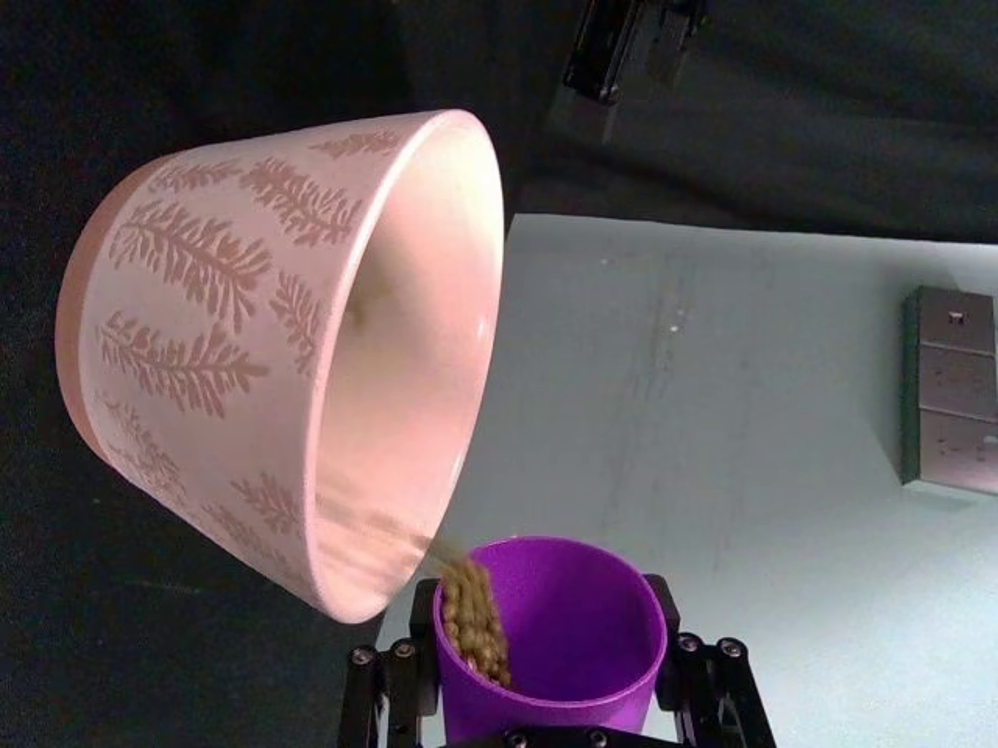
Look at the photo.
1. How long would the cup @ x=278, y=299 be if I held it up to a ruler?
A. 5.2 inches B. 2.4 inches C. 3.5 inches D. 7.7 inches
A.
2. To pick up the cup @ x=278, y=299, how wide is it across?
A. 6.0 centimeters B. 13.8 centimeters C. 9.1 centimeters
C.
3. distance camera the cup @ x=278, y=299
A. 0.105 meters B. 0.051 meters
A.
